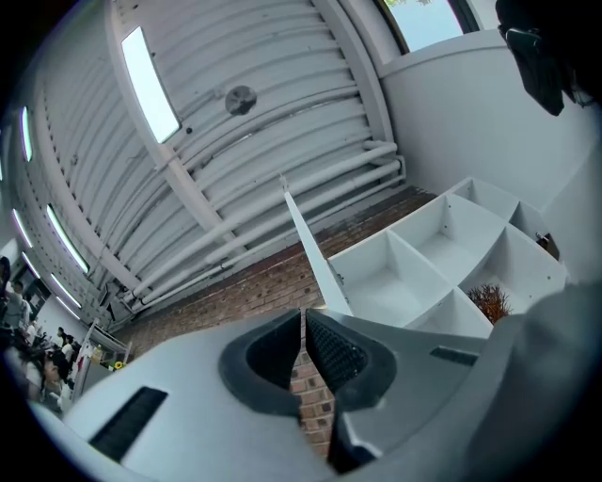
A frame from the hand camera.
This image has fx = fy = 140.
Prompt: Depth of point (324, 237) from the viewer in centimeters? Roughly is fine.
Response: 116

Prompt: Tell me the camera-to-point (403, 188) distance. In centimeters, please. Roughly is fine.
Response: 123

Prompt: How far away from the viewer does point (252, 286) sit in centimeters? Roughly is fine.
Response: 105

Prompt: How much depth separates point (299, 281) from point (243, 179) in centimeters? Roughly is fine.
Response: 30

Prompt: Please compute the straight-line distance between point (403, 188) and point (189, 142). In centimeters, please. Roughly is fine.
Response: 205

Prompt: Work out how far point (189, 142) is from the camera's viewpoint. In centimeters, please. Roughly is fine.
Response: 89

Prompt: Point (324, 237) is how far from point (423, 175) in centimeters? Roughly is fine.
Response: 109

